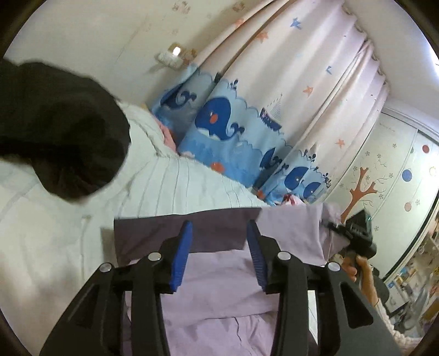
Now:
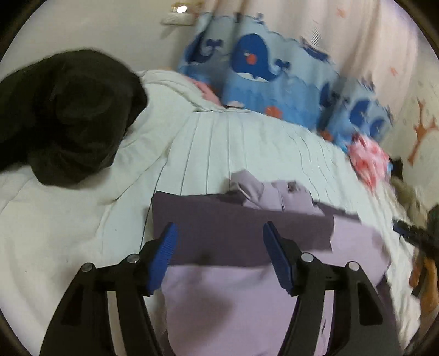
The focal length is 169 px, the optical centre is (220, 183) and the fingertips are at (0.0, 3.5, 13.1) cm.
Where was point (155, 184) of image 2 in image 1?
[119, 212]
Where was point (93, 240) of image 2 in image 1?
[77, 246]
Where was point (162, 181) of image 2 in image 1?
[124, 210]
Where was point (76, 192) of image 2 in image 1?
[72, 206]
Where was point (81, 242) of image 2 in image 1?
[72, 245]
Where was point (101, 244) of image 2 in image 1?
[82, 250]
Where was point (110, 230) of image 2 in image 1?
[88, 241]
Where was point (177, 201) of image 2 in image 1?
[142, 222]
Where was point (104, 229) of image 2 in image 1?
[83, 239]
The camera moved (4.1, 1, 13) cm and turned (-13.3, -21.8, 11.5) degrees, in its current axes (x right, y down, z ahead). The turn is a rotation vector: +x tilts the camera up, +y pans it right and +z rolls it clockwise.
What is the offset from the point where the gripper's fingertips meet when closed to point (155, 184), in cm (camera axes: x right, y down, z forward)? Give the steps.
Match in image 1: (119, 212)
Lens distortion: too large to triangulate
Estimated depth ≈ 32.6 cm
Right of the camera ≈ -13.2 cm
Down from the camera ≈ 0.2 cm
Offset = (right, down, depth) − fingertips = (-13.2, 0.2, 32.6) − (0.0, 3.5, 13.1) = (-13.2, -3.3, 19.5) cm
Would closing now pinch that exact spot? no
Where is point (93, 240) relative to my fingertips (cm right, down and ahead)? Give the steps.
Match in image 1: (77, 246)
Lens distortion: too large to triangulate
Estimated depth ≈ 17.1 cm
Right of the camera ≈ -17.2 cm
Down from the camera ≈ 7.7 cm
Offset = (right, down, depth) − fingertips = (-17.2, 7.7, 17.1) − (0.0, 3.5, 13.1) = (-17.2, 4.2, 4.0) cm
Would closing now pinch that exact spot? no
